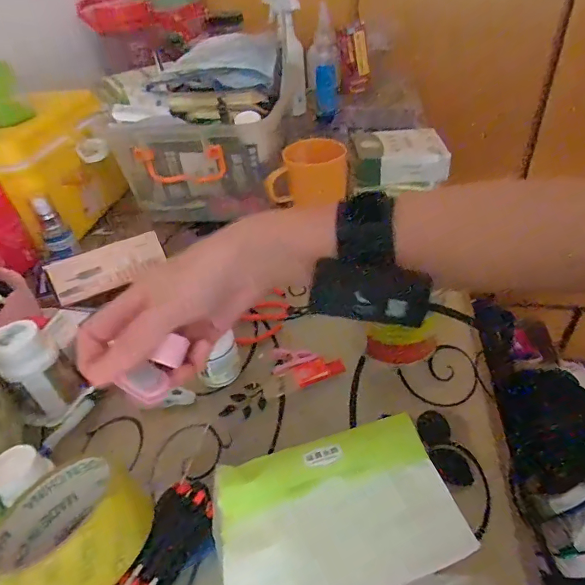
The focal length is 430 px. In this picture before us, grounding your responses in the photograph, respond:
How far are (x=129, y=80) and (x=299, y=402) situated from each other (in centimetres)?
68.8

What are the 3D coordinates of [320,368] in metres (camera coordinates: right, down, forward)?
(0.027, 0.073, 0.409)

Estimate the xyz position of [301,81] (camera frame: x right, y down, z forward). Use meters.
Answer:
(0.020, -0.459, 0.953)

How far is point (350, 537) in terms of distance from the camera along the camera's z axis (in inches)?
9.34

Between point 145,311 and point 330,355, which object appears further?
point 330,355

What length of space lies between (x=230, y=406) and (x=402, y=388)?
16.1 cm

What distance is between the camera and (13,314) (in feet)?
1.564

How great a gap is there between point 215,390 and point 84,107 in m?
0.472

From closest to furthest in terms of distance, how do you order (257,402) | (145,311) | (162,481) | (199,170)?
(145,311), (162,481), (257,402), (199,170)

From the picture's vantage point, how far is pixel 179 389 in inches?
16.02

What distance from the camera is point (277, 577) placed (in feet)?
0.739

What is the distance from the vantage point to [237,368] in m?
0.424

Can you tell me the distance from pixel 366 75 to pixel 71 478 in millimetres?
978

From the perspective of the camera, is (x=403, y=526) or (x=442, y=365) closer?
(x=403, y=526)

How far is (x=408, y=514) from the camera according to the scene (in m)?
0.244

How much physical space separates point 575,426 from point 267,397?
709 millimetres

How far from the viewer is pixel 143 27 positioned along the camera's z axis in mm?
946

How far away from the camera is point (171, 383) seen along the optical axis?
0.298m

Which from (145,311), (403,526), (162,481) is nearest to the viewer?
(403,526)

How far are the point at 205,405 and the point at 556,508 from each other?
749 mm

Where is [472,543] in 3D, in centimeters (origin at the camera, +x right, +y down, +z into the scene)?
(9.7, 13.6, 22.5)

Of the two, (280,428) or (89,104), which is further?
(89,104)

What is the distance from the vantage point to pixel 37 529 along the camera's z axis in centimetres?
29.1
